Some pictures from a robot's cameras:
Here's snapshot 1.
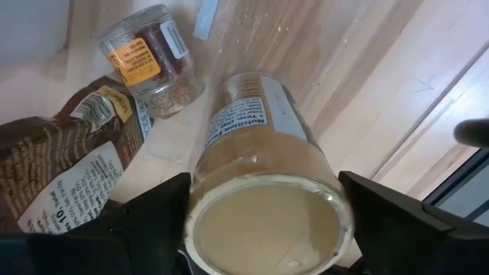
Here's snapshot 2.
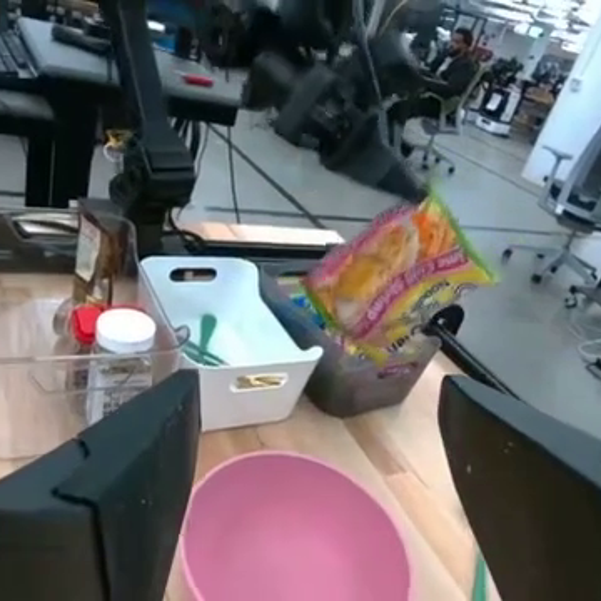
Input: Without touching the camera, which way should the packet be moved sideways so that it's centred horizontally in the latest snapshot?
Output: left
